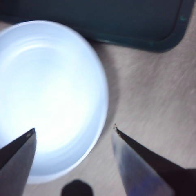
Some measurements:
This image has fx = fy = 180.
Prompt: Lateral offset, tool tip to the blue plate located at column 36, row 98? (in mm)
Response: 52 millimetres left

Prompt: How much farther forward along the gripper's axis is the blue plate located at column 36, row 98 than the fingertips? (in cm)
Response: 12.4 centimetres

